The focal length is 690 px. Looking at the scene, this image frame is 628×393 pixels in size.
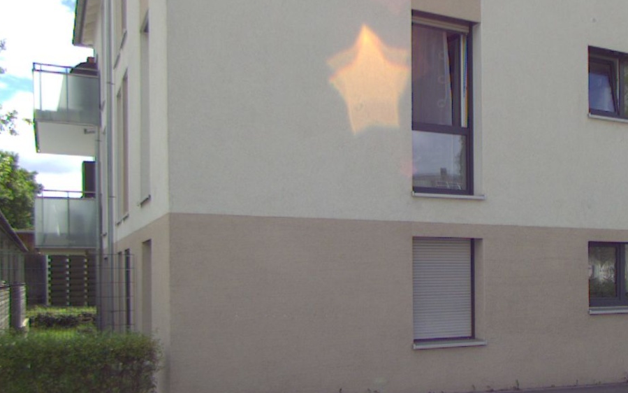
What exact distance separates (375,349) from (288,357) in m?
1.13

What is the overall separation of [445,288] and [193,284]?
3.40 m

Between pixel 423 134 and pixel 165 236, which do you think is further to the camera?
pixel 423 134

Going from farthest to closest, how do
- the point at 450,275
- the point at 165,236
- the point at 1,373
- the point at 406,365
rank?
the point at 450,275, the point at 406,365, the point at 165,236, the point at 1,373

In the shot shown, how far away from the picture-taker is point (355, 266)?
853 centimetres

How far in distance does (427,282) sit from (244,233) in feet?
8.59

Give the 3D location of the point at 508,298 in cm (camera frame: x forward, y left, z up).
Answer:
(929, -272, -135)

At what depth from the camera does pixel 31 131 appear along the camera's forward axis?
19694 mm

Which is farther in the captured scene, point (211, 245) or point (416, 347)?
point (416, 347)

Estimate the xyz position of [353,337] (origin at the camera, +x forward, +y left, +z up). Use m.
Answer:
(8.45, -0.48, -1.67)

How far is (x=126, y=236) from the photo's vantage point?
36.1 ft

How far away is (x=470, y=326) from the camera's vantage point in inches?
362

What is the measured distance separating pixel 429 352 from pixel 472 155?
2.65 metres

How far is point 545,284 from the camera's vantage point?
376 inches

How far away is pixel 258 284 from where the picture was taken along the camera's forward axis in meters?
8.11

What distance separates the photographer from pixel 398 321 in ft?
28.5

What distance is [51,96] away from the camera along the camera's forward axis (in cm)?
1753

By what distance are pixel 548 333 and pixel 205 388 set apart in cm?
490

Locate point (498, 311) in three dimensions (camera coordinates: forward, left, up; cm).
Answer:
(920, -255, -151)

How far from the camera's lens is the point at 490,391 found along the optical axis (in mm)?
8541

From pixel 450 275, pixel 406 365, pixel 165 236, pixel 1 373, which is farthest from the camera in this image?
pixel 450 275

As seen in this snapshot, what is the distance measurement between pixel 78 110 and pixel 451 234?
37.4 ft

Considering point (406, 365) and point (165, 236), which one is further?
point (406, 365)
